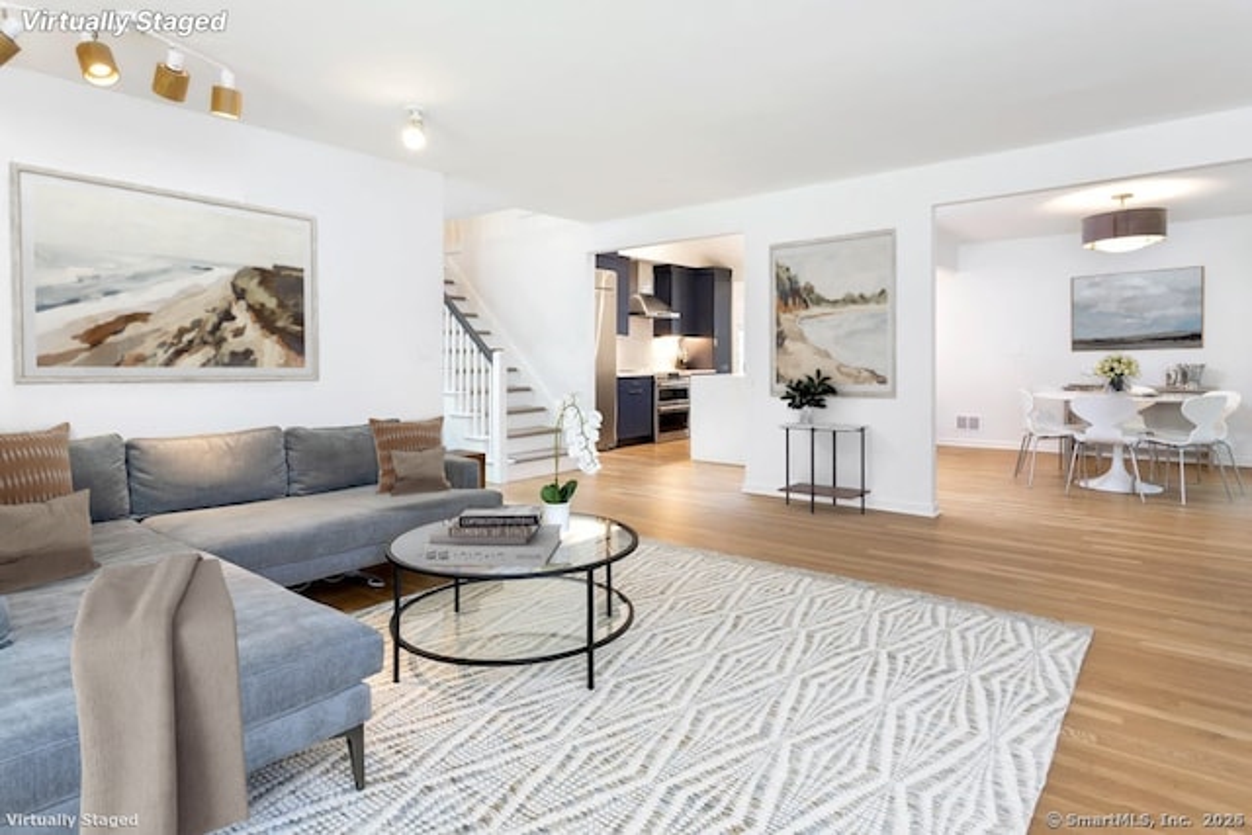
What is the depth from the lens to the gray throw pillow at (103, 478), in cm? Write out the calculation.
Opposite edges: (96, 435), (104, 521)
True span across the view ≈ 39.2 cm
Span in pixels = √((104 − 96)² + (521 − 435)²) = 86 px
Focal length ≈ 690 px
Depth = focal length × true span ÷ span in pixels = 690 × 39.2 ÷ 86 = 314.5 cm
